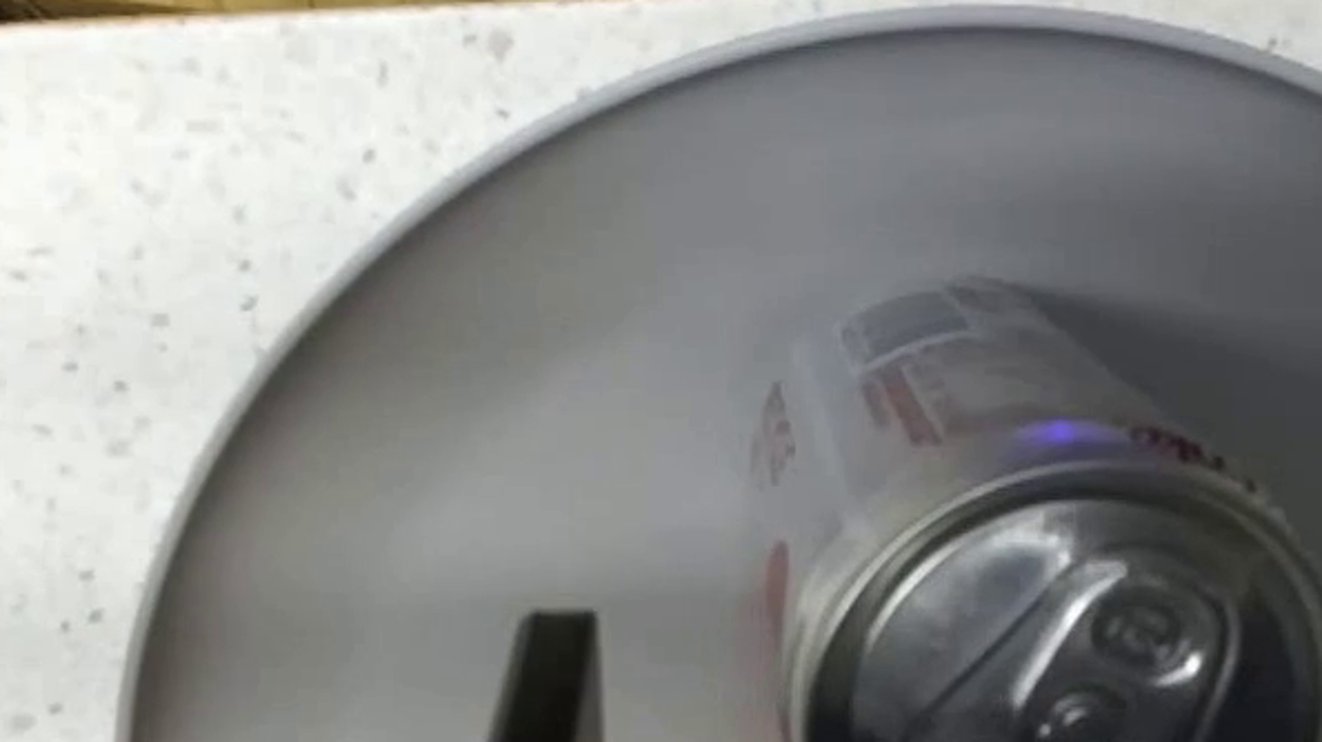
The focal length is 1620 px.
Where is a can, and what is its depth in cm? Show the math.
Position in the image: (1058, 656)
Endpoints: (784, 737), (1278, 513)
Span in pixels = √((1278 − 784)² + (737 − 513)²) = 542 px
True span ≈ 5.2 cm
Distance from the camera = focal length × true span / span in pixels = 1620 × 5.2 / 542 = 15.5 cm
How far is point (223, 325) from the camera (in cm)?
25.0
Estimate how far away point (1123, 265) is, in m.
0.249
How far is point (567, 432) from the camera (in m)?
0.254
